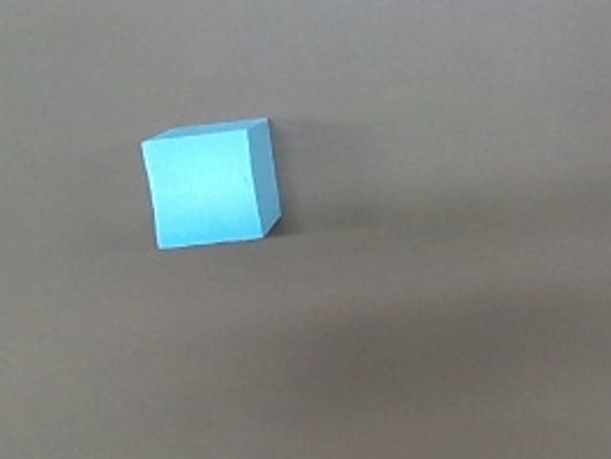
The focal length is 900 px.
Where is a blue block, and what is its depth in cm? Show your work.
Position in the image: (213, 176)
Endpoints: (203, 124), (220, 241)
Size in pixels = √((220 - 203)² + (241 - 124)²) = 118 px
Actual size ≈ 6.5 cm
Distance from the camera = focal length × actual size / size in pixels = 900 × 6.5 / 118 = 49.6 cm
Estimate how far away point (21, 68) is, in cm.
54.5
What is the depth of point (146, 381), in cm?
58.1
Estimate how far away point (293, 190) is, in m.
0.555
